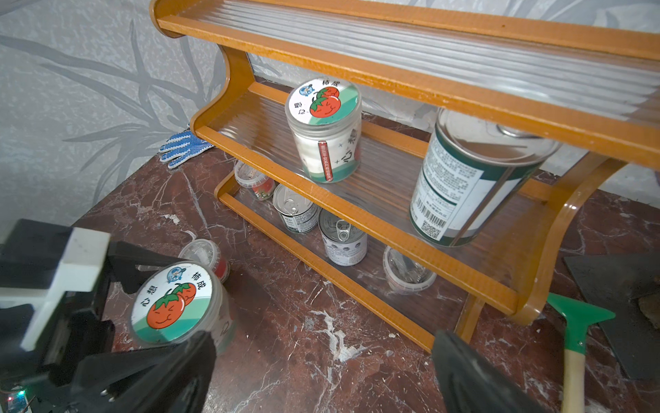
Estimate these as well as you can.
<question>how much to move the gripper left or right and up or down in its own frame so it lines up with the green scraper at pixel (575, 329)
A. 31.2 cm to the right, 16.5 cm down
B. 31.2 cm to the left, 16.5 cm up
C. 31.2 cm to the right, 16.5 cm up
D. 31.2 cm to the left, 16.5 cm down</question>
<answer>A</answer>
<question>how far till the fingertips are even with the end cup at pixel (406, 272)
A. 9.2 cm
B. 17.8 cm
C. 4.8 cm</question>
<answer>B</answer>
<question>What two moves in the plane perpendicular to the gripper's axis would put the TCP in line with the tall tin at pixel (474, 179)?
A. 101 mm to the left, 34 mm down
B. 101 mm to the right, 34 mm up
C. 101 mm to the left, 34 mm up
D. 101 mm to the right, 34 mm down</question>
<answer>B</answer>
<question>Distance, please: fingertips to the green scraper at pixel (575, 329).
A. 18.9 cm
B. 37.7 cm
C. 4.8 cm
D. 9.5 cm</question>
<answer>B</answer>
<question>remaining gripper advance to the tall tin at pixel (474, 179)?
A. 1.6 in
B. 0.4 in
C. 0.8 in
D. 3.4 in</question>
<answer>D</answer>
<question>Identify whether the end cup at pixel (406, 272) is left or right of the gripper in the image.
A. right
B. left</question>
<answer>A</answer>
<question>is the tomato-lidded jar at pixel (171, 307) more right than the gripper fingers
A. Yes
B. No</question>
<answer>B</answer>
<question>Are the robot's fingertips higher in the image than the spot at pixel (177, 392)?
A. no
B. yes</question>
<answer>B</answer>
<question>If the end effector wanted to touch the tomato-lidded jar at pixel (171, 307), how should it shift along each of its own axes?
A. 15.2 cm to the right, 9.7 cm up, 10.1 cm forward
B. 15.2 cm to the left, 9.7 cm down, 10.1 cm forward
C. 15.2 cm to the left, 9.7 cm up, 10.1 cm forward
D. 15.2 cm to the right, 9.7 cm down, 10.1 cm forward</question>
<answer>B</answer>
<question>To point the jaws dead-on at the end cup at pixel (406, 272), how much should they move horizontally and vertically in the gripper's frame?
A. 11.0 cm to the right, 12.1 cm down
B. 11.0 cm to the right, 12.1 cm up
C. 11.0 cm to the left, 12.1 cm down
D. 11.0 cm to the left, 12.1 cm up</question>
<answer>A</answer>
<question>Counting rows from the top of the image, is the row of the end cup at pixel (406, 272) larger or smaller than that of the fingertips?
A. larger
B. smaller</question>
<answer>B</answer>
